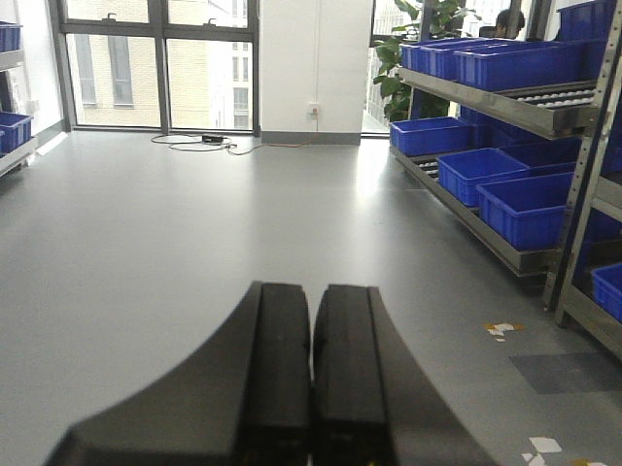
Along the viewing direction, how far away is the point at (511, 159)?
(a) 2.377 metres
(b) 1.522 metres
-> a
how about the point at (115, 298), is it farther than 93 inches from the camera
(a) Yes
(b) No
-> b
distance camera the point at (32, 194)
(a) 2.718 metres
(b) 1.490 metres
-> a
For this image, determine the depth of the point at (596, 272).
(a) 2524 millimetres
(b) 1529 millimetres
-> b
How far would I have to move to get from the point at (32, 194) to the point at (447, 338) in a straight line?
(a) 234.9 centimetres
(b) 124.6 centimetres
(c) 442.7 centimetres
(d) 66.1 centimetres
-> a
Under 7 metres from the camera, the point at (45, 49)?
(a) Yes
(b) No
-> a
